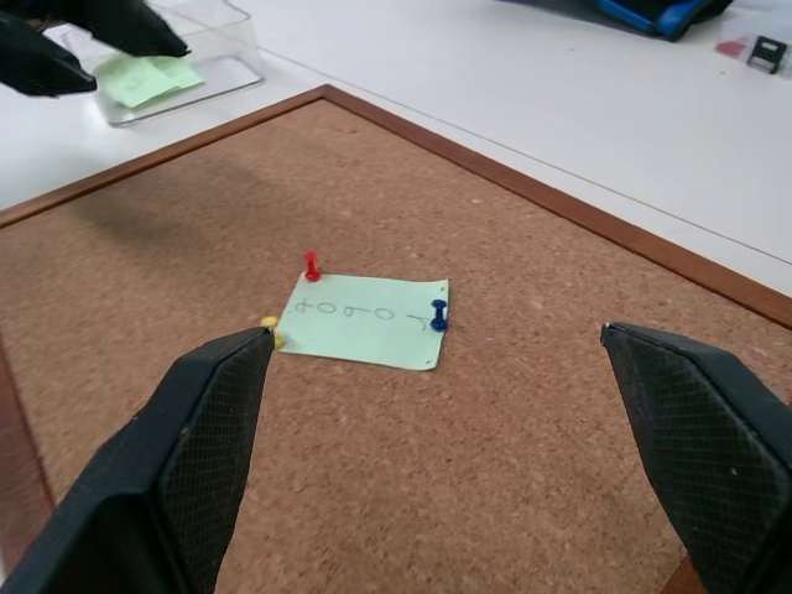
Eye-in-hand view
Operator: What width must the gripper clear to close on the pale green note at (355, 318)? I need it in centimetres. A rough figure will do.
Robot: 7 cm
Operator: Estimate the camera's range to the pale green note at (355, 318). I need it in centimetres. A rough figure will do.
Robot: 22 cm
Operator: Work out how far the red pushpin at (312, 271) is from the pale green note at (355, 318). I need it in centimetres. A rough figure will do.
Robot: 4 cm
